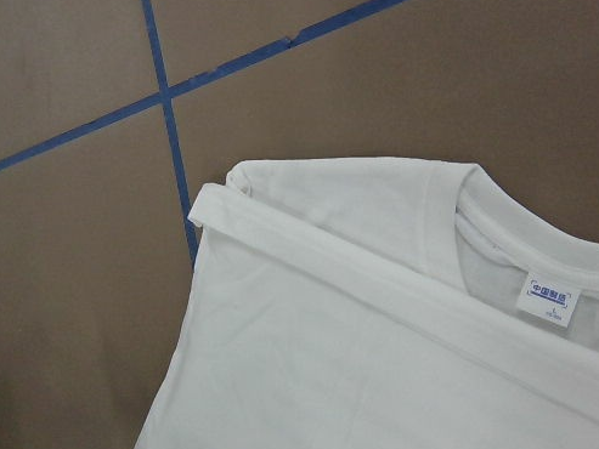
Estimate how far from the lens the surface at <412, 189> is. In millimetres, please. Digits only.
374
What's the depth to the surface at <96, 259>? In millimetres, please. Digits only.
527
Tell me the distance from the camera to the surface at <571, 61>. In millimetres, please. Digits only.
324
